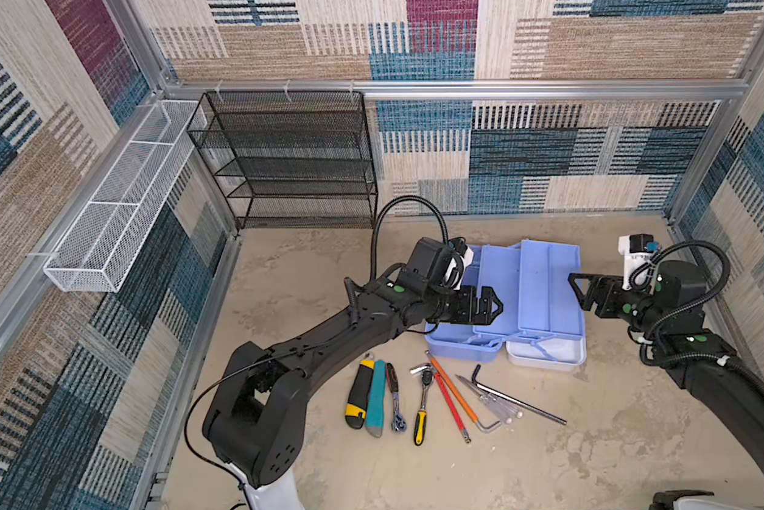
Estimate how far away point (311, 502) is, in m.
0.81
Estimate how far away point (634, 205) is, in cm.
126.3
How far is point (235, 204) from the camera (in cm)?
121.8
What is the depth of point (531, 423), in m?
0.89
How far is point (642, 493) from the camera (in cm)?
80.8
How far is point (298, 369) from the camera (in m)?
0.49
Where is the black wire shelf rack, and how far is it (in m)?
(283, 158), 1.124 m
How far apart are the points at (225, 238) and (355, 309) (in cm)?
82.7
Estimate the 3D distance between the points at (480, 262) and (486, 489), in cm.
44.6
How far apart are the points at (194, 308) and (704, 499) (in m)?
1.06
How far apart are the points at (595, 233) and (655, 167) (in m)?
0.22
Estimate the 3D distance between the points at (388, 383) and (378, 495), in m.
0.20
